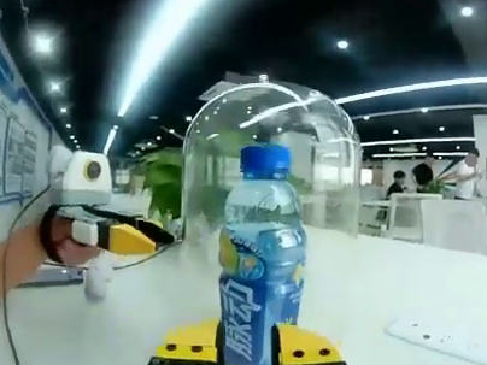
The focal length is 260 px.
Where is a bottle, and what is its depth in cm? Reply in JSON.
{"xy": [262, 239], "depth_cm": 17.4}
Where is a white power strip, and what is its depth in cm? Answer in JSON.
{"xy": [439, 339], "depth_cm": 23.1}
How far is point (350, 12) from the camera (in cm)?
200.9
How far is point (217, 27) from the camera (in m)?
2.476
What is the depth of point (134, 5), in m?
1.904
